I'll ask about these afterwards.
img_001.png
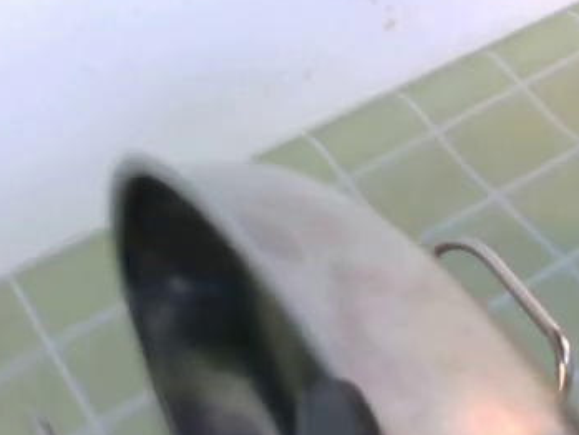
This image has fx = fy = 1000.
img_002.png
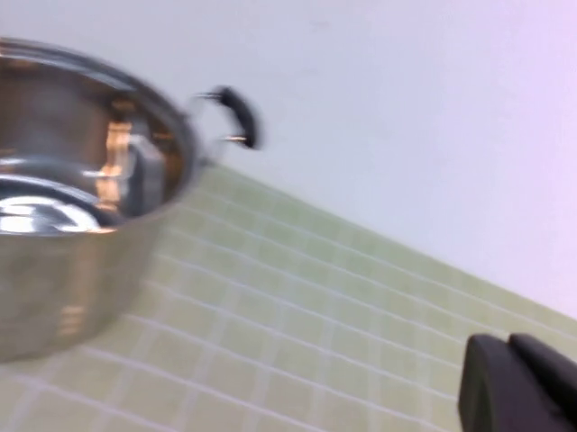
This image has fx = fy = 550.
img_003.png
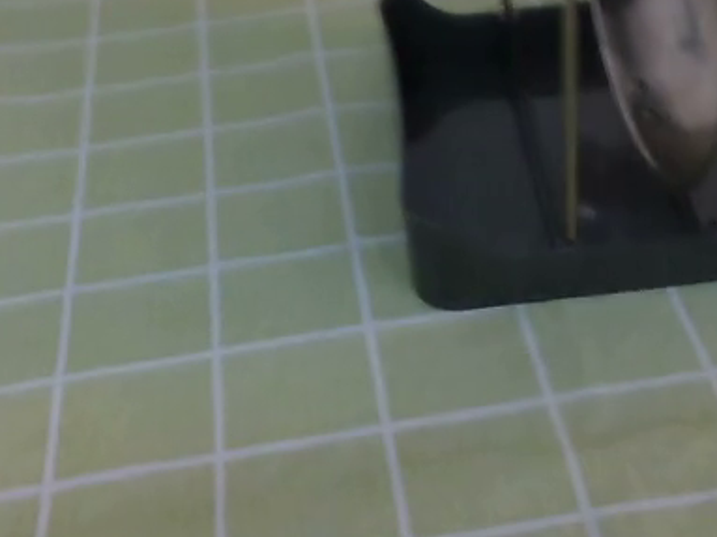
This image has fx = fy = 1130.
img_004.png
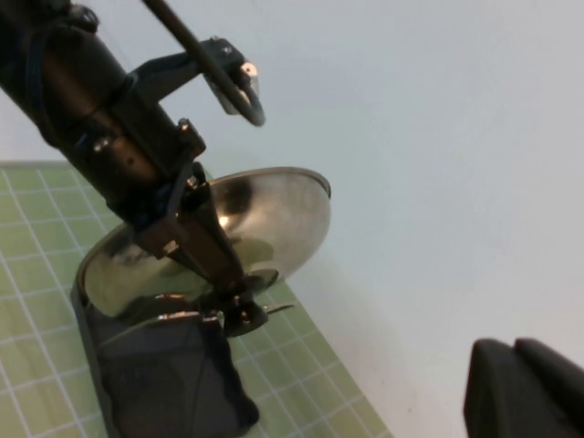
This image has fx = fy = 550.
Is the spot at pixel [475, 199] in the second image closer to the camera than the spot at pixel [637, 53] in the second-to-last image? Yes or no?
no
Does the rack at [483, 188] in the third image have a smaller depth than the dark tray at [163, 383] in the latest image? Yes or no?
yes
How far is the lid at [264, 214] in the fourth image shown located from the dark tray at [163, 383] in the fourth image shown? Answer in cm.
23.7
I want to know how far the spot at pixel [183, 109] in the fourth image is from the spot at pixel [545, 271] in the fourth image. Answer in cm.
59.3
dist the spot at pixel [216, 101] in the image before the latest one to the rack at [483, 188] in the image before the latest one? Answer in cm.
13.0
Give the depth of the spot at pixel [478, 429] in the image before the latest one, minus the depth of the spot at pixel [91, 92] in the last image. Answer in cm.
6.1
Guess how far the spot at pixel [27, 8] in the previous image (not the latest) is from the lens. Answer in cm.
56.2
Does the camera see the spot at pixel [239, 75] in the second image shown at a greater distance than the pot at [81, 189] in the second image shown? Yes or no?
yes
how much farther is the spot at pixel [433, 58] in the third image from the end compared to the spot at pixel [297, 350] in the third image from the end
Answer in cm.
7.1
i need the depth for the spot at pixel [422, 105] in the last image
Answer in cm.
56.5
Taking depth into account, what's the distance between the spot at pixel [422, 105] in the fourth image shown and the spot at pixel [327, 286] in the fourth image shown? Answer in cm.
25.2
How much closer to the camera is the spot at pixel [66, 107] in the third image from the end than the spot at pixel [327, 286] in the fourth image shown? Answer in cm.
23.2
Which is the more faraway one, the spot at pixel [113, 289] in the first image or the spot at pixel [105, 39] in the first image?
spot at pixel [113, 289] in the first image
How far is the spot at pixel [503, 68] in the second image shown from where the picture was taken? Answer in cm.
53.9
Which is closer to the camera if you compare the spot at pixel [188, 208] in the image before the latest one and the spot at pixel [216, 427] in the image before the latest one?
spot at pixel [216, 427] in the image before the latest one
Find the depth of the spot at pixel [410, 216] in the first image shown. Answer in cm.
47.4
